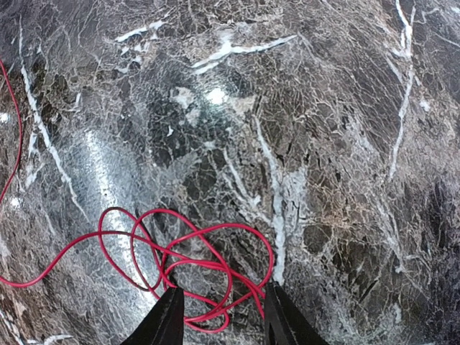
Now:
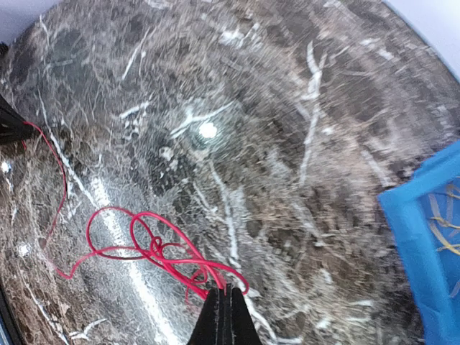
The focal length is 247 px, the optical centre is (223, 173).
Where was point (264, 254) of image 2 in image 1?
[324, 280]
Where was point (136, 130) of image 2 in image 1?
[137, 59]
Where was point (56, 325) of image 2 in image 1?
[12, 326]
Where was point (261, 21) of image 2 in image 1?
out of view
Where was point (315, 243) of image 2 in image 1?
[396, 268]
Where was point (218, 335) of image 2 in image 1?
on the gripper
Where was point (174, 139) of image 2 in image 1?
[197, 76]
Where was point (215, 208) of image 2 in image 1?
[258, 198]
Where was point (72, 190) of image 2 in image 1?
[35, 145]
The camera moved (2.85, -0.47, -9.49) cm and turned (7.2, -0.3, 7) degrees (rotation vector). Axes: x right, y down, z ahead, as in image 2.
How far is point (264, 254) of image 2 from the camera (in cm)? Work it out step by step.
Same point in image 1: (324, 280)
Lens distortion: too large to triangulate
Depth by eye ≈ 20.7 cm
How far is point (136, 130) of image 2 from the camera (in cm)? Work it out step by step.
Same point in image 1: (137, 59)
Lens distortion: too large to triangulate
Depth by eye ≈ 25.3 cm
